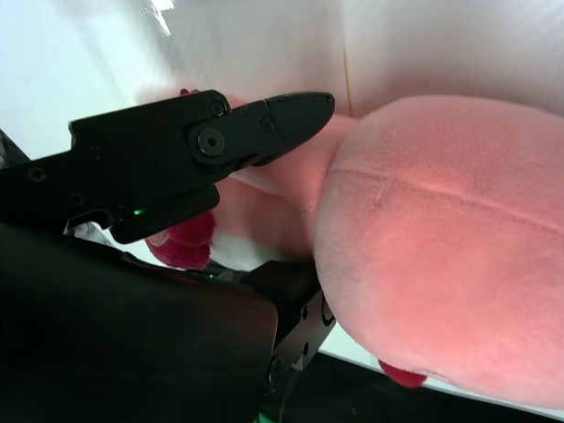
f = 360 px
Prompt: What distance separates the surface at x=493, y=349 from the camera? Give it in cm. Roughly is fine.
Response: 9 cm.

Prompt: Are the camera and the surface at x=305, y=33 separated by more than 7.1 cm? Write 1 for yes and 0 for no.
Response: 1

Prompt: What's the depth to the surface at x=15, y=70? Give it in cm. Roughly is fine.
Response: 24 cm.

Prompt: How far is the surface at x=63, y=14 from me, looking through this camera? Give it in cm. Roughly is fine.
Response: 19 cm.

Prompt: What's the camera depth reading for the surface at x=94, y=107? Give it in cm. Roughly is fine.
Response: 24 cm.

Prompt: Between the surface at x=94, y=107 and the surface at x=305, y=33, how far is it? Give it in cm. Roughly is fine.
Response: 17 cm.

Prompt: Need depth of the surface at x=454, y=238 from the camera. Give it in cm. Roughly is fine.
Response: 9 cm.

Prompt: So how far away from us is the surface at x=352, y=243 in this picture? Give it in cm. Roughly is fine.
Response: 10 cm.

